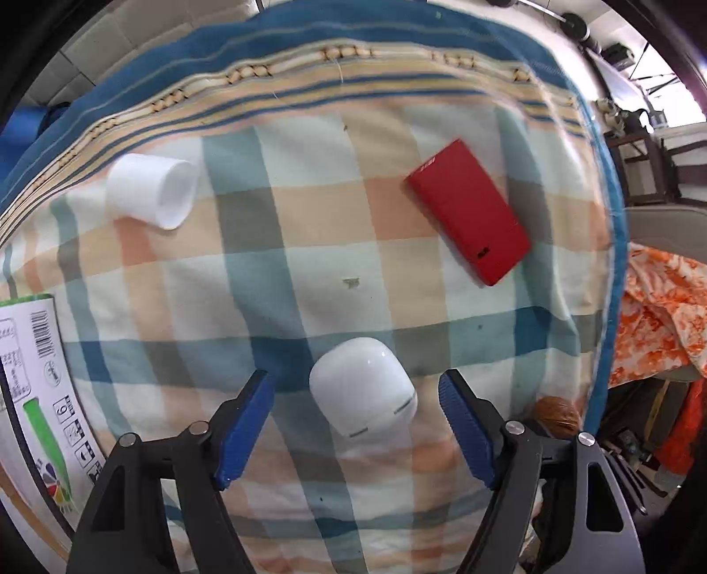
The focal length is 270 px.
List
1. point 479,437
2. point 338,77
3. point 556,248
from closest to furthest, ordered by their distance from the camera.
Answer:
point 479,437, point 338,77, point 556,248

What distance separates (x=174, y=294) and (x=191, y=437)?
0.249ft

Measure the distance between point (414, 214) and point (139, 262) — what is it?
0.459 ft

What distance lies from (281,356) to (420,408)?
0.076m

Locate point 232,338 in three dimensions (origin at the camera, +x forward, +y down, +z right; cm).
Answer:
(11.9, 1.8, -5.8)

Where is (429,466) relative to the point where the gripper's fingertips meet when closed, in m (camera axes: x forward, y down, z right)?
(0.009, 0.068, 0.046)

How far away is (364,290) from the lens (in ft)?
0.396

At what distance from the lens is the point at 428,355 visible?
5.06 inches

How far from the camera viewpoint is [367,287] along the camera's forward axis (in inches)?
4.75

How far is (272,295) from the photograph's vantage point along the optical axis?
11.7cm

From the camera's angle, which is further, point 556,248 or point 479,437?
point 556,248

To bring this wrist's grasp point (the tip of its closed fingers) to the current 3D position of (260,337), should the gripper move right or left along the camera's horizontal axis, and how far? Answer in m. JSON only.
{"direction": "left", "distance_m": 0.043}

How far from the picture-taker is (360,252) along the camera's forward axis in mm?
118

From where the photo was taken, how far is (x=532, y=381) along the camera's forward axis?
137mm

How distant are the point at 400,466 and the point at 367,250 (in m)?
0.124

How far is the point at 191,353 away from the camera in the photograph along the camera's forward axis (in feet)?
0.387

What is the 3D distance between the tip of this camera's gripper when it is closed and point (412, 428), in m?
0.047

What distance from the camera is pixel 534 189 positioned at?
0.106 meters

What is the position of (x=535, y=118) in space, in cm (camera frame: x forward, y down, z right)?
(9.4, -9.5, 9.4)

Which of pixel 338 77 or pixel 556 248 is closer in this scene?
pixel 338 77

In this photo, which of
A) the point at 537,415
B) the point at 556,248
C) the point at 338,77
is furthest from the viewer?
the point at 537,415

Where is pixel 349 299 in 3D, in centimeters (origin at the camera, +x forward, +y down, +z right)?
(12.1, -0.1, -0.2)

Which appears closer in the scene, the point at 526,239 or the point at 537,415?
the point at 526,239

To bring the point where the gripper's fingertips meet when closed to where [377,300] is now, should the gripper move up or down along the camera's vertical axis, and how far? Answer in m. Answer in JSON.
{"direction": "up", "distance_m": 0.035}

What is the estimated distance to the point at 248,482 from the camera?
13.3 centimetres

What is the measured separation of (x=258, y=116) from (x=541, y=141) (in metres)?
0.141

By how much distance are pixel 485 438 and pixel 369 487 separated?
0.107 m
